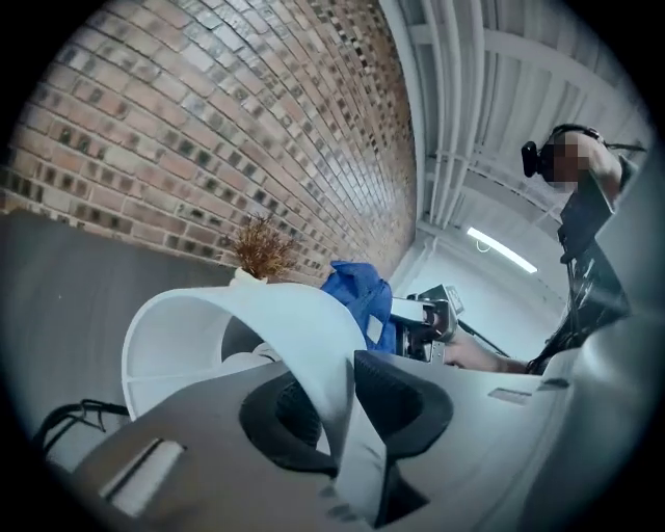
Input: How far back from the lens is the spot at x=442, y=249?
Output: The camera is 2.97 m from the spot at x=442, y=249.
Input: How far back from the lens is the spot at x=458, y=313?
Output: The camera is 0.22 m from the spot at x=458, y=313.
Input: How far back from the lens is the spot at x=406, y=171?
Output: The camera is 1.43 m from the spot at x=406, y=171.
